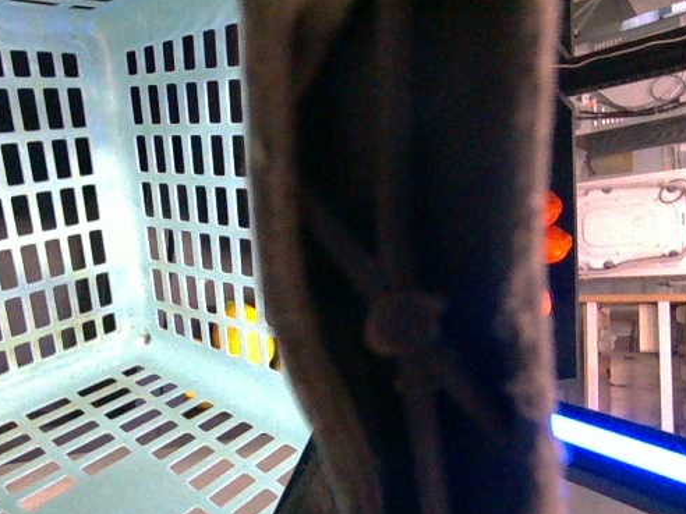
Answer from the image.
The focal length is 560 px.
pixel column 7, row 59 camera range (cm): 27.4
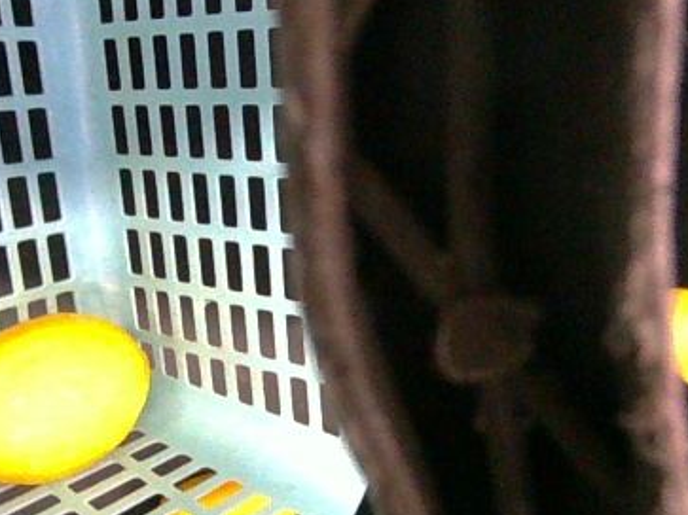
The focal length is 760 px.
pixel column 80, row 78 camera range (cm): 32.8
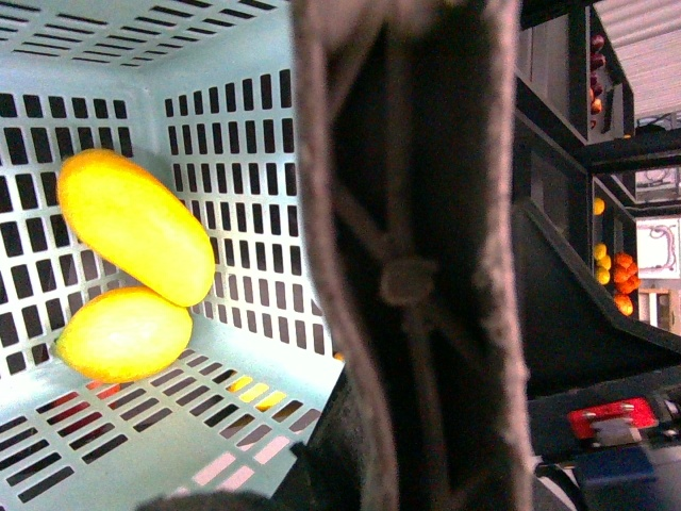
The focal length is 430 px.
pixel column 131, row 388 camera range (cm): 28.6
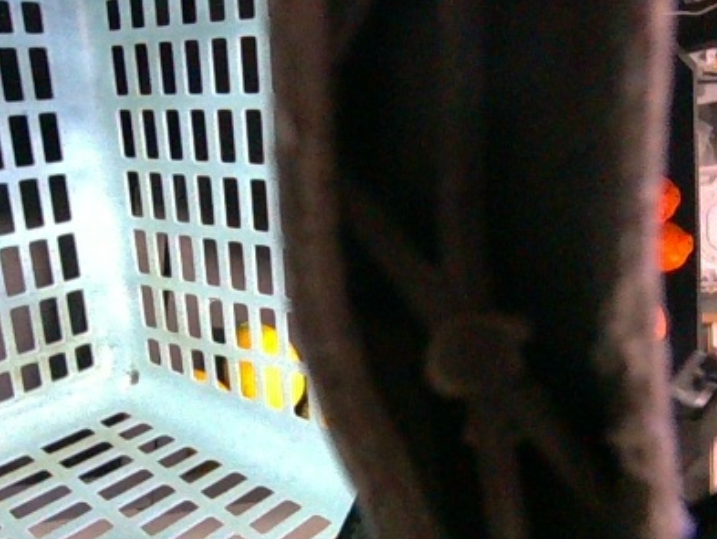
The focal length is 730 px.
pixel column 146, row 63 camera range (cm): 32.5
